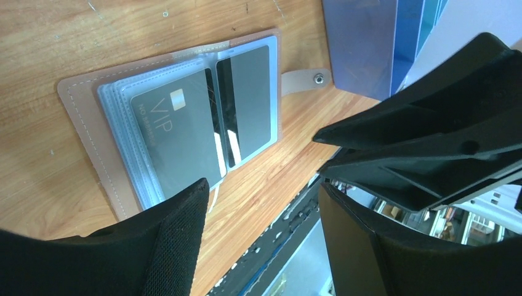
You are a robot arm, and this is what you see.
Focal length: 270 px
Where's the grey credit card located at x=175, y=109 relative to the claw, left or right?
Left.
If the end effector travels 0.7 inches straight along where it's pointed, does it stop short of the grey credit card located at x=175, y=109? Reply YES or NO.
YES.
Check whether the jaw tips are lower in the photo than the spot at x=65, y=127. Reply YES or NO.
YES.
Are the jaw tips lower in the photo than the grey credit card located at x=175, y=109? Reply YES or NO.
YES.
